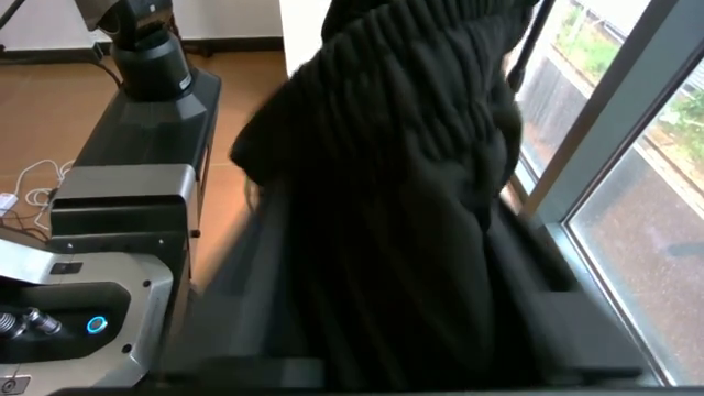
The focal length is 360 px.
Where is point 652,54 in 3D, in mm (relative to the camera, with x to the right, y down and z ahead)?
(754, -348, 871)

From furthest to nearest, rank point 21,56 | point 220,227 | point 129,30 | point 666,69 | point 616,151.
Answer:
point 21,56 → point 220,227 → point 616,151 → point 666,69 → point 129,30

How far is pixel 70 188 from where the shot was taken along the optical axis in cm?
39.7

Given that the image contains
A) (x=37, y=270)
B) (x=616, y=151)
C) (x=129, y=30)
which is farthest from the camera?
(x=616, y=151)

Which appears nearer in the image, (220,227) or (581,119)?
(581,119)

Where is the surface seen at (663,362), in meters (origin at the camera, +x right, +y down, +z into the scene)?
(0.924, 0.492, 1.026)

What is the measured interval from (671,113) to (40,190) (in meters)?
2.320

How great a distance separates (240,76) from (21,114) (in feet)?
3.841

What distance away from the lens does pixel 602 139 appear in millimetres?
1072

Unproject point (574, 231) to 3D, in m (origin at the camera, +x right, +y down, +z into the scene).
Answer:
(0.867, 0.140, 1.352)

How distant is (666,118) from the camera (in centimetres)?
97.6

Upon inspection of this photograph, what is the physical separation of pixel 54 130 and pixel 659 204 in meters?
2.563

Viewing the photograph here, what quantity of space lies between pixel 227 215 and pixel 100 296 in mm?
1131

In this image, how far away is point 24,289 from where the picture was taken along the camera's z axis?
326 mm

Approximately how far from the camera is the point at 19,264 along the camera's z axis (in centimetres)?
32.9

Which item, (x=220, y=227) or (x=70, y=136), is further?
(x=70, y=136)

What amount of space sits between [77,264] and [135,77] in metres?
0.252

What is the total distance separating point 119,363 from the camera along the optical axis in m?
0.294

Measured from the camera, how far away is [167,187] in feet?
1.321

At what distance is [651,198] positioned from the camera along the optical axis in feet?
3.384

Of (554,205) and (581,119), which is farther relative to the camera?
(554,205)

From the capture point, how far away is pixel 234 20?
210.9 centimetres

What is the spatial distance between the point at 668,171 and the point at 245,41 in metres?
2.160
